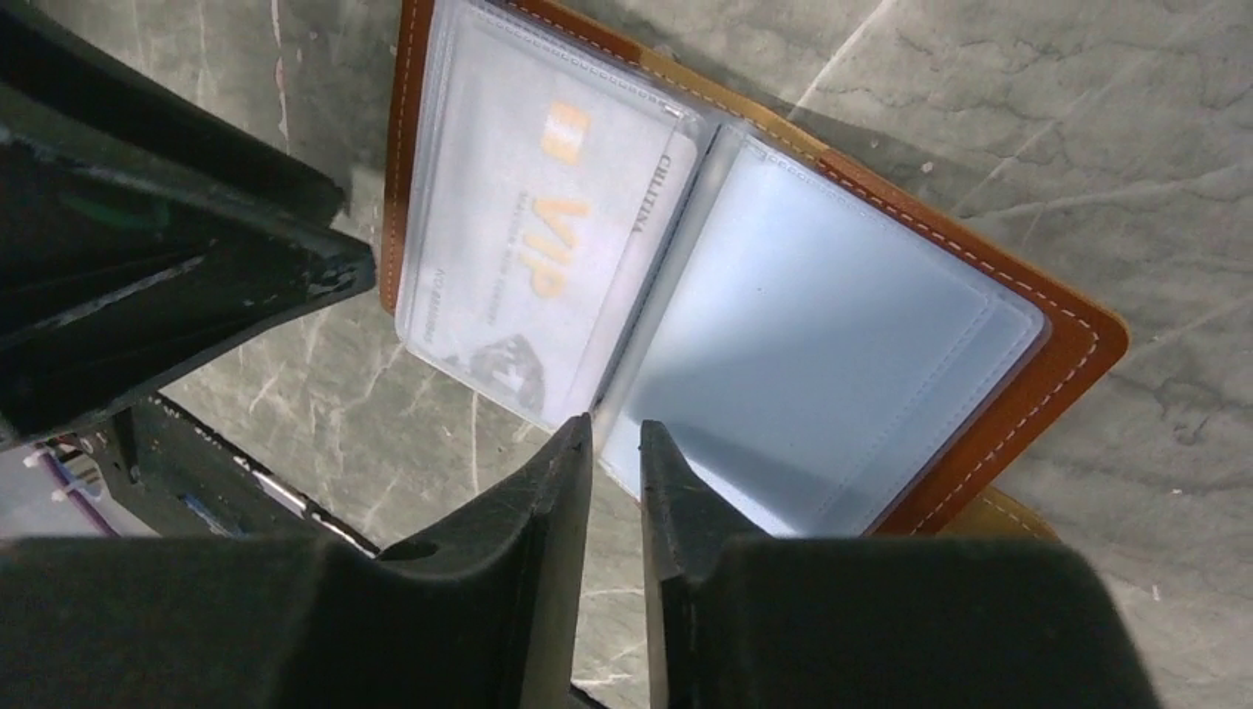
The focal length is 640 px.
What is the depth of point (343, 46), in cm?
16.8
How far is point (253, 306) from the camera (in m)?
0.147
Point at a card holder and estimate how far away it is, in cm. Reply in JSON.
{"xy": [854, 355], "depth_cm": 12.5}
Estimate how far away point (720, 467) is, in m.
0.148
